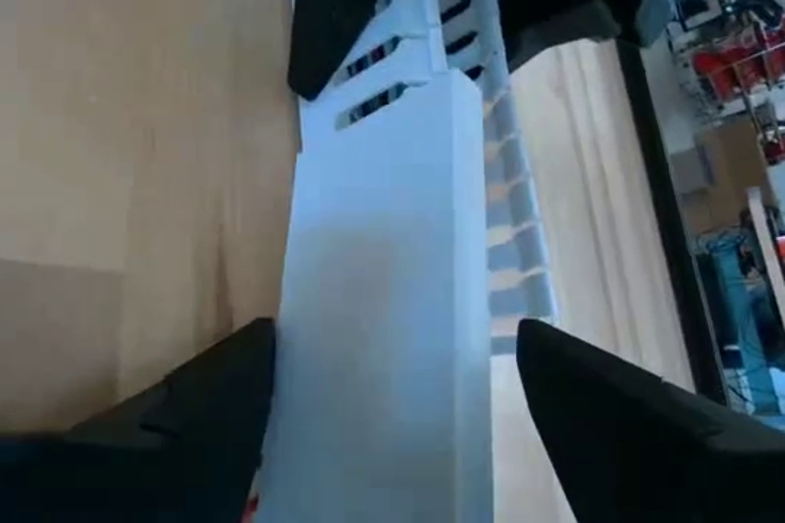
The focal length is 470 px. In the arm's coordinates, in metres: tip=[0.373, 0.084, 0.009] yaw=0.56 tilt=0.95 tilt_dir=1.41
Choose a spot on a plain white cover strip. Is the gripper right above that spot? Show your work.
Plain white cover strip: at (388, 276)
Where the gripper would land: (410, 340)
Offset right in the image ≈ -0.014 m
Offset up in the image ≈ 0.011 m
Image right, in the arm's axes = (cos(yaw), sin(yaw)) = (cos(0.56), sin(0.56)) = (0.847, 0.531)
Image up, in the arm's axes = (-sin(yaw), cos(yaw)) = (-0.531, 0.847)
Move = offset right × image right + offset up × image up = -0.014 × (0.847, 0.531) + 0.011 × (-0.531, 0.847) = (-0.018, 0.002) m
Target = tip + move = (0.373, 0.084) + (-0.018, 0.002) = (0.355, 0.086) m
Distance to move = √((-0.018)² + 0.002²) = 0.018 m
Lined up (within 0.02 m)? 0.018 < 0.02, so yes
